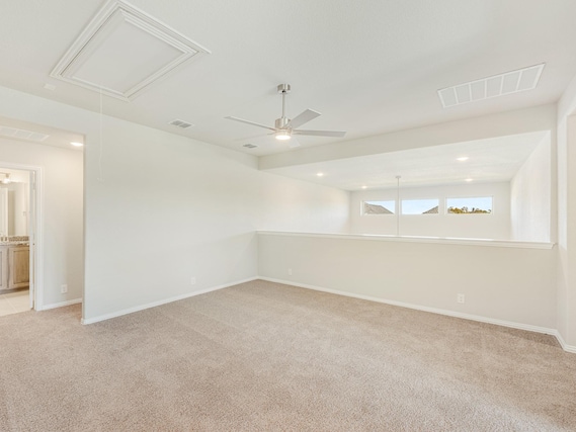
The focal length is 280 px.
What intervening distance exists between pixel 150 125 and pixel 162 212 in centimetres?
133

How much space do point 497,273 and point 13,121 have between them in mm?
6129

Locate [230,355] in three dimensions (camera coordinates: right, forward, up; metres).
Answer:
(-0.58, 2.72, -1.39)

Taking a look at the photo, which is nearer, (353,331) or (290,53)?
(290,53)

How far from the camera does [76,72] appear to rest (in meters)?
2.49

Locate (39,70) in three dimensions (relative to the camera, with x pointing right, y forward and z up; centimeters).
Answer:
(-233, 247, 137)

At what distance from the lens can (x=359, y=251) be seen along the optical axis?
482cm

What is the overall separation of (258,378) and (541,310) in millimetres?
3467

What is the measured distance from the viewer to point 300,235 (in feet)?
18.2

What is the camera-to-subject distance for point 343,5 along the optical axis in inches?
70.1

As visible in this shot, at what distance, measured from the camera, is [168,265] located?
14.3 ft

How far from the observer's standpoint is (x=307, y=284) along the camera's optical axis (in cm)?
540

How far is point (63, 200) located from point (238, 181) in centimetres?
295

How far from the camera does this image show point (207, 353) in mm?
2752

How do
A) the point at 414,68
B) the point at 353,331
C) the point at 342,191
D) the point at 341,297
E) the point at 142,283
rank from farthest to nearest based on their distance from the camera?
the point at 342,191 > the point at 341,297 > the point at 142,283 > the point at 353,331 > the point at 414,68

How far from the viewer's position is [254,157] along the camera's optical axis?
603 centimetres

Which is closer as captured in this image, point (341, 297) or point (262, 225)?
point (341, 297)

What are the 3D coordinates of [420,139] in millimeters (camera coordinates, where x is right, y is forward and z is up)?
(1957, 4189, 1141)

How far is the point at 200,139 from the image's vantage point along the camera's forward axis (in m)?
4.76

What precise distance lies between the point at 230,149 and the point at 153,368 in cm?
402

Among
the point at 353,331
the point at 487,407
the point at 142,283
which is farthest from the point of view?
the point at 142,283

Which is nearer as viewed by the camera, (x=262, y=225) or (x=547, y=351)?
(x=547, y=351)

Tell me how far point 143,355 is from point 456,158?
5505 mm
